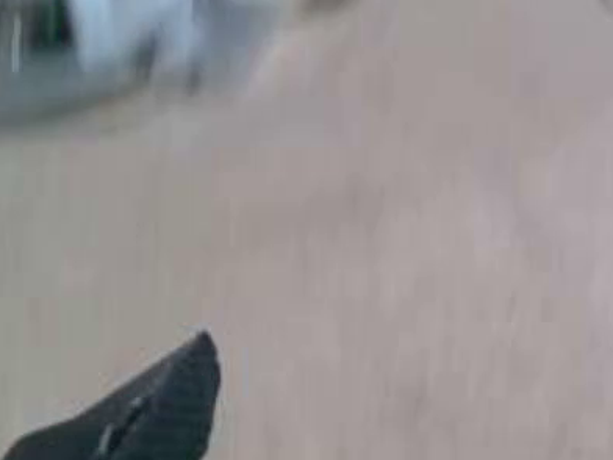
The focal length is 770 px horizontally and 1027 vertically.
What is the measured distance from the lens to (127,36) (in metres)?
1.395

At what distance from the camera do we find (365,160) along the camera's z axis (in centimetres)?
113.0

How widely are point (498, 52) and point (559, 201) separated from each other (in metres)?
0.371

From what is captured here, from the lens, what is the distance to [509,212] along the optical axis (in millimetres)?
981

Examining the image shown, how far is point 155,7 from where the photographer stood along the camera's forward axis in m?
1.409

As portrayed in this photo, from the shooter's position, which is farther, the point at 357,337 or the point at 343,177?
the point at 343,177

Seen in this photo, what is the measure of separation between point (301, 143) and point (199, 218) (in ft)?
0.612

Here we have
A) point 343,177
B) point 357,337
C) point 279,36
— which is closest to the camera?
point 357,337

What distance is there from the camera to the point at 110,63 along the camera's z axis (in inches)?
55.12

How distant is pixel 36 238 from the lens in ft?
3.659

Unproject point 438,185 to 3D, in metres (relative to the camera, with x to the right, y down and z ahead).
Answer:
(0.186, -0.046, 1.057)

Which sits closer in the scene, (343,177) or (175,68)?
(343,177)

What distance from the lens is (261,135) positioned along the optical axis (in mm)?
1217

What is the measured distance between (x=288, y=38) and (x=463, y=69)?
1.115 ft

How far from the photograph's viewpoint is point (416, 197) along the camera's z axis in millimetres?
1046

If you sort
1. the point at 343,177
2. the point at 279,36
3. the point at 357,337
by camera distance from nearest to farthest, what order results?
the point at 357,337 < the point at 343,177 < the point at 279,36

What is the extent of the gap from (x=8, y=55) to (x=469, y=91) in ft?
2.446

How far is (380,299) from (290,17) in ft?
2.524

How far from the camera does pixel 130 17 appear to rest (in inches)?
54.69

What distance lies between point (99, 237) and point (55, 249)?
0.055 metres

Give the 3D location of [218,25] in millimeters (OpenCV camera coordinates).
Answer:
(-153, -283, 1528)

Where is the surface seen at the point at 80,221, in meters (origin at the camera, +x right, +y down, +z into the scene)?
(-0.297, -0.005, 1.129)

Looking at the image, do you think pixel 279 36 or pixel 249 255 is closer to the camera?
pixel 249 255
